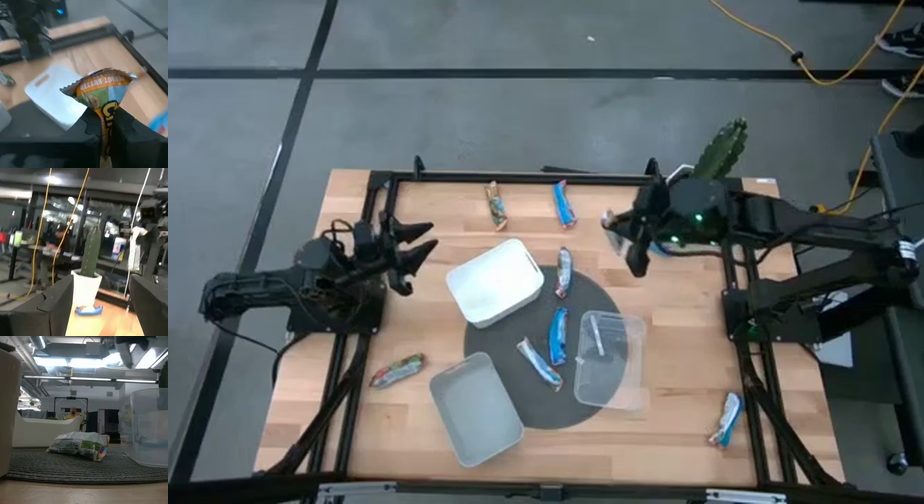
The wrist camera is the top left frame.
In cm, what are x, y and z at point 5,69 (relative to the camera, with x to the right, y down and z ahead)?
(-32.2, -5.8, 62.5)

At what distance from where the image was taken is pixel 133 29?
7.497 feet

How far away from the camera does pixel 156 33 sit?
7.124 feet

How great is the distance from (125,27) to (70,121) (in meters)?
2.25

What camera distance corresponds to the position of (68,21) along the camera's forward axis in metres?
2.62

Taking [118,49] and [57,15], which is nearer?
[118,49]

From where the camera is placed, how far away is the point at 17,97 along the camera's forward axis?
0.53 m

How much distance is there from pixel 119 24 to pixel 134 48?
6.532ft

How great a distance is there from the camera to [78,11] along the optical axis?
9.339ft

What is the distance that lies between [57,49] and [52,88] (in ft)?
0.74

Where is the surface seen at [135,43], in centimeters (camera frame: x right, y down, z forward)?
(70.7, -55.8, 205.2)

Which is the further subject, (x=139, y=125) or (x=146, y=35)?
(x=146, y=35)

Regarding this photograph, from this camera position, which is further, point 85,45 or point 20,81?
point 85,45

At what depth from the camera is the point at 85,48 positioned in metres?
0.67

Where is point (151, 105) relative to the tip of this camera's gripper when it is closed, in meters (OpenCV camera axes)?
(0.196, 0.048, 0.349)

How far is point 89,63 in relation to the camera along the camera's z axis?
1.983 feet

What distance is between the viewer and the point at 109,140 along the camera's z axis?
0.276ft

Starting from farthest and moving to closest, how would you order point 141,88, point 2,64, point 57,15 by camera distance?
1. point 57,15
2. point 2,64
3. point 141,88

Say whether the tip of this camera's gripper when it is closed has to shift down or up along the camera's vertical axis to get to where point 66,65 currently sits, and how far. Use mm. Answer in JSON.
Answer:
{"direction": "up", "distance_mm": 94}

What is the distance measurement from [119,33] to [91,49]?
15.3cm

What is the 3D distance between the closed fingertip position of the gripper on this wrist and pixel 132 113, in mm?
370

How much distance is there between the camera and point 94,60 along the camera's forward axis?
0.61 m

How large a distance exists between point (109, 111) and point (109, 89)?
1.2cm

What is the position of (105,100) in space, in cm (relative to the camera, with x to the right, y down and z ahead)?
(1.2, 0.9, 8.0)

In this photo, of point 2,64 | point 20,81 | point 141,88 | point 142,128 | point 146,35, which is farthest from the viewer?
point 146,35

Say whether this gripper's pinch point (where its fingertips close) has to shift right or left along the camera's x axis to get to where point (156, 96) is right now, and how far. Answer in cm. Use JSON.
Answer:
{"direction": "right", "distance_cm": 21.8}

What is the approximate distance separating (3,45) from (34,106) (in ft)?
1.38
